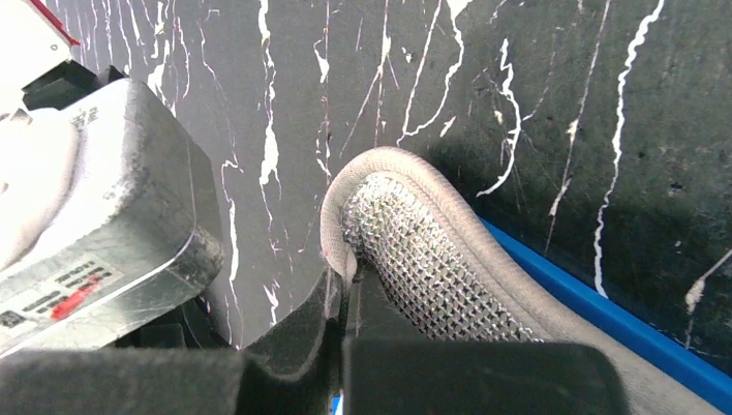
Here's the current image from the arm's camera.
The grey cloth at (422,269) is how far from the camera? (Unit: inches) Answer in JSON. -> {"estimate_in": 4.5}
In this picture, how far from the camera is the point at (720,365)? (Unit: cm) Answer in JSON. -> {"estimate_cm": 8.8}
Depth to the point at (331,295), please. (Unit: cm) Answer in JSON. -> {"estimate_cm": 11.0}
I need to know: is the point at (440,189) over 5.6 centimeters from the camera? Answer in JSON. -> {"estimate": true}
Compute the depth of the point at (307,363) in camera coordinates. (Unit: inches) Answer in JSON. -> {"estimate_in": 2.7}
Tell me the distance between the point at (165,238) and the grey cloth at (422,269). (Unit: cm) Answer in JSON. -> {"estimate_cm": 6.4}
